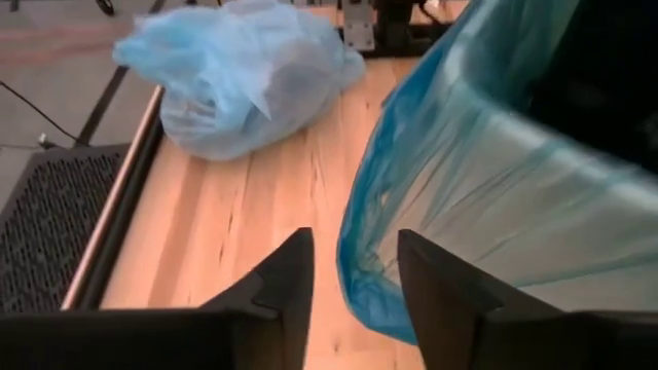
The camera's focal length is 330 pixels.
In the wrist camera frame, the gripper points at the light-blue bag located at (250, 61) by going up.
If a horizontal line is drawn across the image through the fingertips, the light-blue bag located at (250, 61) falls above it.
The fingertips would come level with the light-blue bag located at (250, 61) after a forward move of 33.0 cm.
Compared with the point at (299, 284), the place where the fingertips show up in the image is higher.
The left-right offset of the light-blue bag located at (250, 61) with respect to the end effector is 10.9 cm to the left.
